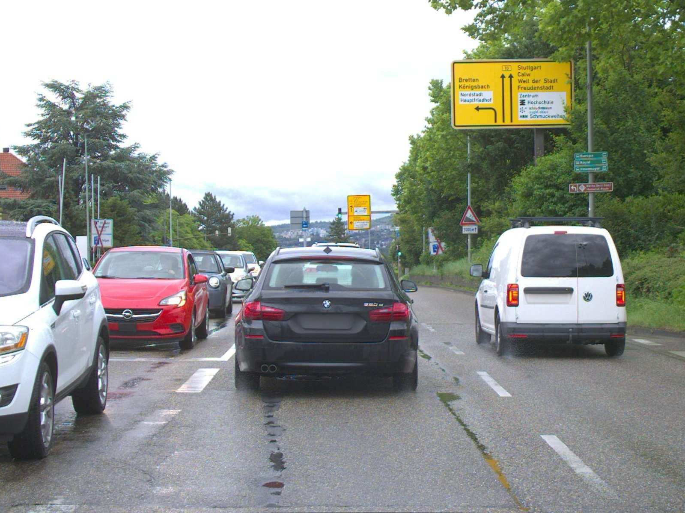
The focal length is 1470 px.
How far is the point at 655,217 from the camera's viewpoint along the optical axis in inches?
1322

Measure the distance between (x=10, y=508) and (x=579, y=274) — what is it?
11.8 metres

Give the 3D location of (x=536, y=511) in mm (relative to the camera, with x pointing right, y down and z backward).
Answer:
(1103, 1443, -8346)

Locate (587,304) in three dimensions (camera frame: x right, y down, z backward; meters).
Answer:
(3.18, 0.62, -19.01)

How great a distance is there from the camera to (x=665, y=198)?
35.1 m

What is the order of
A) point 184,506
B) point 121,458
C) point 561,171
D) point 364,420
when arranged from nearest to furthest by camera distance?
point 184,506 → point 121,458 → point 364,420 → point 561,171

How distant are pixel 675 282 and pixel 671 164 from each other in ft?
23.4

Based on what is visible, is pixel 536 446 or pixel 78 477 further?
pixel 536 446

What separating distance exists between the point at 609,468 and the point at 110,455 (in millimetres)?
3452

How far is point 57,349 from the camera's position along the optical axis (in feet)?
33.2

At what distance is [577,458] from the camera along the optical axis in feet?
34.1

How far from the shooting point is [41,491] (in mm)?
8953

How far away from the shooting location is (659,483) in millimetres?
9279

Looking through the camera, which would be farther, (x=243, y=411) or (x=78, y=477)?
(x=243, y=411)

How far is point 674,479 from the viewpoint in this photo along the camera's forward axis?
31.1 feet

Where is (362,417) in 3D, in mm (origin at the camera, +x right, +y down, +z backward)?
(173, 1381, -12627)

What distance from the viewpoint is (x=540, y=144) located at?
148 feet

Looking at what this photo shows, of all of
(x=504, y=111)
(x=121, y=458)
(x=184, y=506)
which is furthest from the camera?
(x=504, y=111)

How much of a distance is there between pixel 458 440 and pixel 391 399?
9.42 ft

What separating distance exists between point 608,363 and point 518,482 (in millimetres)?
9954

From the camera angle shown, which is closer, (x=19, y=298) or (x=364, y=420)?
(x=19, y=298)

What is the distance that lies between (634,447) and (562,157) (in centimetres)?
2890

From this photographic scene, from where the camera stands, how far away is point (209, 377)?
1640 centimetres
